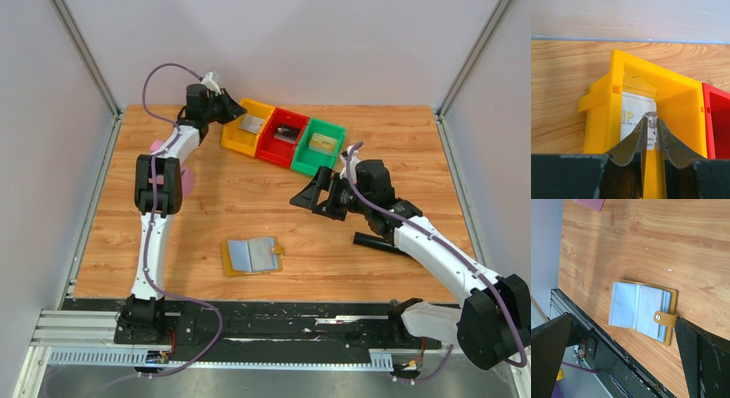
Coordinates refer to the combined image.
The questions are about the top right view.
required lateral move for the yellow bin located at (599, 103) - left
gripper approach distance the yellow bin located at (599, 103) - 1.4 cm
